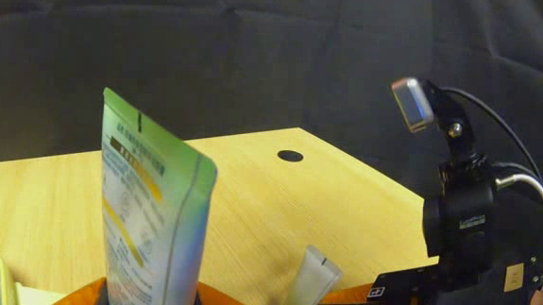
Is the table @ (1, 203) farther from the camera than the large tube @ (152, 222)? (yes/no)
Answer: Yes.
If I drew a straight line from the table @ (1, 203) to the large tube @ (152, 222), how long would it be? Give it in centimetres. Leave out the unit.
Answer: 45.4
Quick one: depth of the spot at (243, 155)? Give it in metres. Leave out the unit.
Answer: 0.608
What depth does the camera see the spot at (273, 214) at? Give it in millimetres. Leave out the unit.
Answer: 442
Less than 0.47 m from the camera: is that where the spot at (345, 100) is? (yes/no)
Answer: No.
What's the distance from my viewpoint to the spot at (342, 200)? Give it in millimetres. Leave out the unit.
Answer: 506
